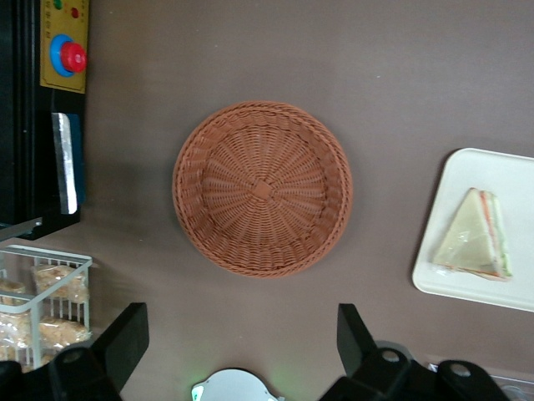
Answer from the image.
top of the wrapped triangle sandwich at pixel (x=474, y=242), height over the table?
2.2 inches.

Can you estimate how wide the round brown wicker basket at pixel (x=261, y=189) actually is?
11.4 inches.

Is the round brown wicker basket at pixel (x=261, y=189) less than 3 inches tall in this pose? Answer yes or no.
Yes.

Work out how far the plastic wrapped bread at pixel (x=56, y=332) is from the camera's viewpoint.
25.6 inches.

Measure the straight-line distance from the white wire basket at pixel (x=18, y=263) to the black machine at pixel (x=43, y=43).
17.9 inches.

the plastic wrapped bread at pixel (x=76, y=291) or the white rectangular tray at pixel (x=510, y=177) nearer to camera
The white rectangular tray.

